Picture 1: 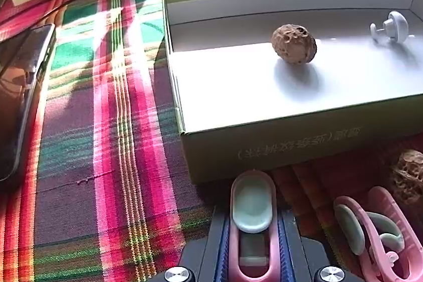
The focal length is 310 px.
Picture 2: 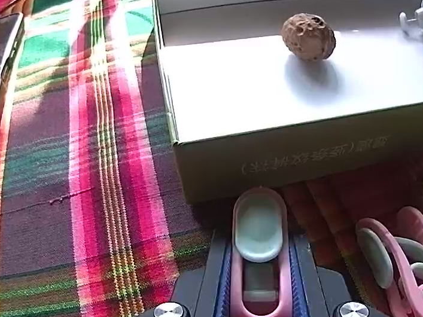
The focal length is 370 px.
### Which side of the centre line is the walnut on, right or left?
right

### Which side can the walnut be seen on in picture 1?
right

